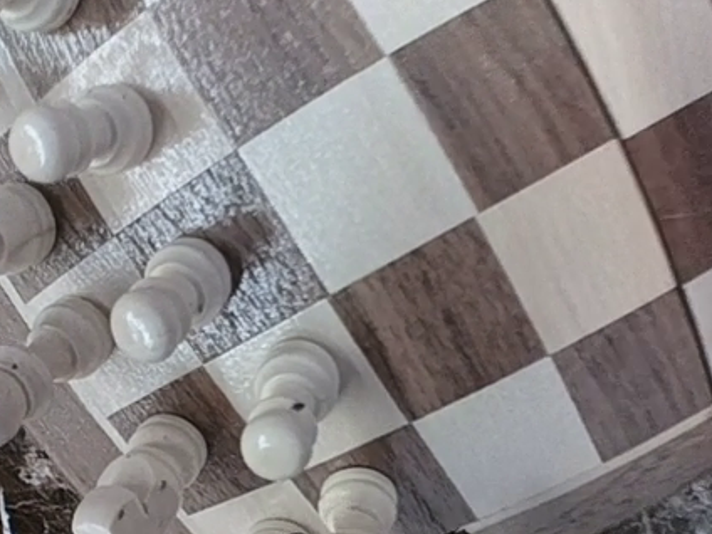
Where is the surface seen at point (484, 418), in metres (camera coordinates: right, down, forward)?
(0.025, 0.030, 0.109)

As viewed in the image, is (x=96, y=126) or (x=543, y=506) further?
(x=543, y=506)

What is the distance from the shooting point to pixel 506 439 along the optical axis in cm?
11.0

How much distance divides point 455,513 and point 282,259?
0.067 m

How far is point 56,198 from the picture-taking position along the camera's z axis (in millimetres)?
102

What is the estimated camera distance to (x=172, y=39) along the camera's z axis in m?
0.091

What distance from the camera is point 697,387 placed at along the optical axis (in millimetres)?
103

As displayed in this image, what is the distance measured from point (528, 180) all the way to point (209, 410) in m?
0.077

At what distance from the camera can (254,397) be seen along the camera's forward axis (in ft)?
0.365

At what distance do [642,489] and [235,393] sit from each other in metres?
0.091

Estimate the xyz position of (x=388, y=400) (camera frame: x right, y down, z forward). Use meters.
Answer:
(0.006, 0.026, 0.109)

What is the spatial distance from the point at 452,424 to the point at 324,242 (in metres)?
0.044

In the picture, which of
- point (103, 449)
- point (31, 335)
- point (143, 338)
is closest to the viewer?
point (143, 338)

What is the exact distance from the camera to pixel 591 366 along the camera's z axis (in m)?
0.103

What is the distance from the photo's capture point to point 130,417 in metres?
0.117

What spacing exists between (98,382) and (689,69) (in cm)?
13.1

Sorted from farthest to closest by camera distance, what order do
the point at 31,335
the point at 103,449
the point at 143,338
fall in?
the point at 103,449, the point at 31,335, the point at 143,338

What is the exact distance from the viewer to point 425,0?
0.086 metres

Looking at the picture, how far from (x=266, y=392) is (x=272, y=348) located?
10mm

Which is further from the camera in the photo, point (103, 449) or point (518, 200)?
point (103, 449)

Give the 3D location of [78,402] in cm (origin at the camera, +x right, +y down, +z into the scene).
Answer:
(-6.3, 3.0, 11.7)

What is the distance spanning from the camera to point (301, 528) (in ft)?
0.398
